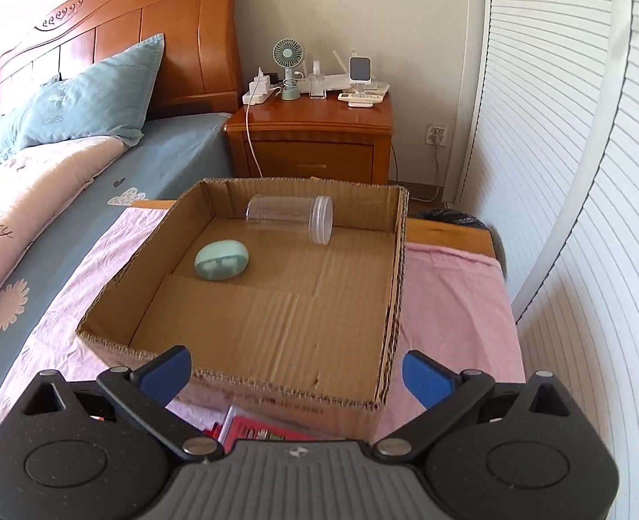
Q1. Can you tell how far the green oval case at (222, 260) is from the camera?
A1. 13.1 in

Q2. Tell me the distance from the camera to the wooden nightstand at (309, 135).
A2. 34.0 in

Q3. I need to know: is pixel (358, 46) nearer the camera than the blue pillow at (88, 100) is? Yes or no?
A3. no

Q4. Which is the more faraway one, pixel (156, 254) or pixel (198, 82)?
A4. pixel (198, 82)

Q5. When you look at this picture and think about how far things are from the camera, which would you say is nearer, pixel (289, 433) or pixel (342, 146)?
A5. pixel (289, 433)

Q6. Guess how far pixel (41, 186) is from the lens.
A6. 22.9 in

